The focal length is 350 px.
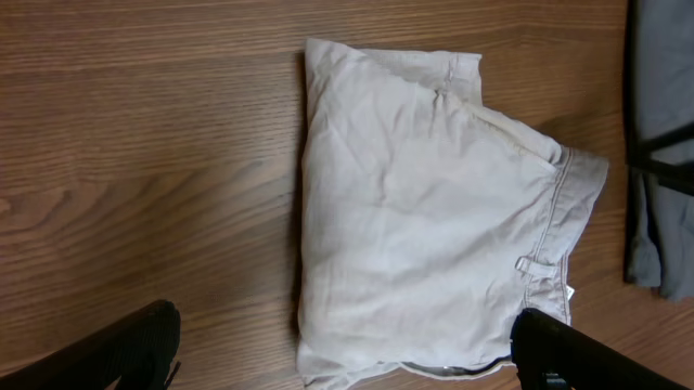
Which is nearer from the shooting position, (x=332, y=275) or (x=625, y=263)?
(x=332, y=275)

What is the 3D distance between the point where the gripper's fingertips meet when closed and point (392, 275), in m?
0.20

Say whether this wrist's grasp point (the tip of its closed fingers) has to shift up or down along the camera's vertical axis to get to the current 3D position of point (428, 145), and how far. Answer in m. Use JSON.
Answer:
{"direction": "up", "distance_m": 0.076}

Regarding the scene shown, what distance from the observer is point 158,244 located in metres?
0.29

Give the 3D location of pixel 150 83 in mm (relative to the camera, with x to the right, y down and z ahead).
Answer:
(-161, -91, 284)

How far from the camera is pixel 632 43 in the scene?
411mm

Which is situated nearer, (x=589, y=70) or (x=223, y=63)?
(x=223, y=63)

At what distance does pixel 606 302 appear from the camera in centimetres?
43.3

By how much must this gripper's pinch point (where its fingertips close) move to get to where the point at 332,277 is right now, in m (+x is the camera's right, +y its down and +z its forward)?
(-0.011, 0.029, 0.175)

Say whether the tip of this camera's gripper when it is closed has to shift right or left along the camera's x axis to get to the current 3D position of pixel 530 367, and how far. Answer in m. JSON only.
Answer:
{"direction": "right", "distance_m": 0.047}

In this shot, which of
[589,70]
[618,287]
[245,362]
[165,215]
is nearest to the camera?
[165,215]

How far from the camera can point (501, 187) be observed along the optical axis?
1.048 feet

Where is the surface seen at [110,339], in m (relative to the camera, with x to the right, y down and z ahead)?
(-0.047, 0.028, 0.069)

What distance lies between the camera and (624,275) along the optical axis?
43.9 centimetres

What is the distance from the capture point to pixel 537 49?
1.266 ft

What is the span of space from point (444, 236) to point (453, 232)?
1.1cm

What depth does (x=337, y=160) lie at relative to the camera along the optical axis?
274 mm

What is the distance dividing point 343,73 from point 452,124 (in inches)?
4.03

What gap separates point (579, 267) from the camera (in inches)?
16.44

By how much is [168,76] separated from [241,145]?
7.9 cm

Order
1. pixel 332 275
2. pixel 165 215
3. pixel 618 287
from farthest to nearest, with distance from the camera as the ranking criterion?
pixel 618 287 → pixel 165 215 → pixel 332 275

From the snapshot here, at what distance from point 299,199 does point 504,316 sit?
0.749 ft

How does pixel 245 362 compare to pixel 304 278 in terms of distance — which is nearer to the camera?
pixel 304 278

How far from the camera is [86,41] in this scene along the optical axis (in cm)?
27.0

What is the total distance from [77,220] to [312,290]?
7.62 inches

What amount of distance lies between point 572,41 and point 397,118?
10.57 inches

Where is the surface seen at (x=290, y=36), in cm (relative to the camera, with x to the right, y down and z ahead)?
(-5.2, -14.3, 31.2)
